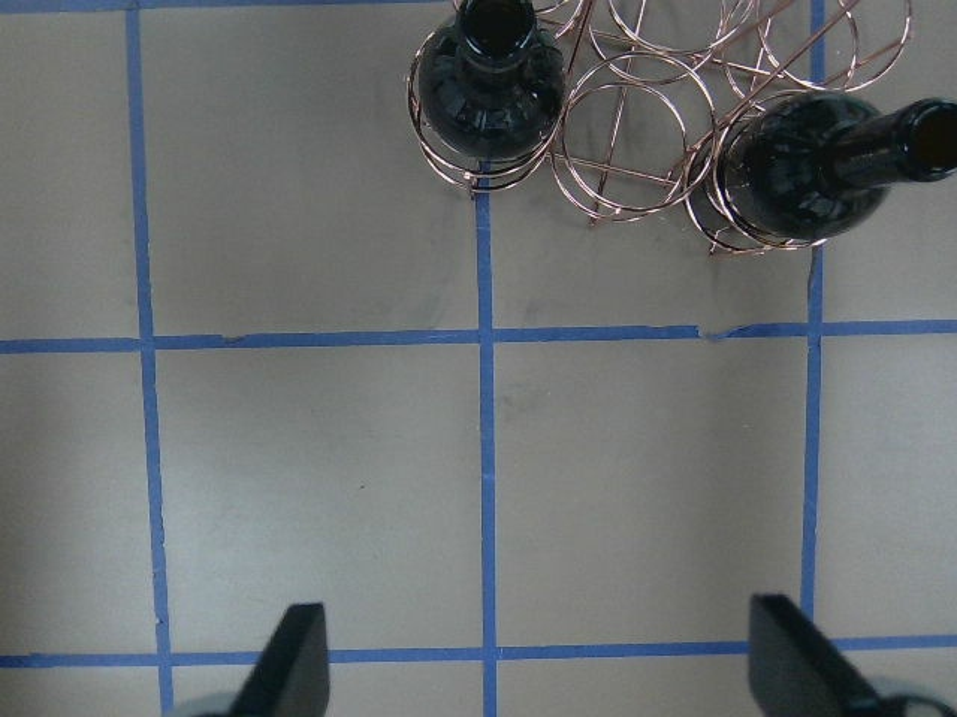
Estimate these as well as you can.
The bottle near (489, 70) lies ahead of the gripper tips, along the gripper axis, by 97 millimetres.
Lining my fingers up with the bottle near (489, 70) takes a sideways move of 10 millimetres to the left.
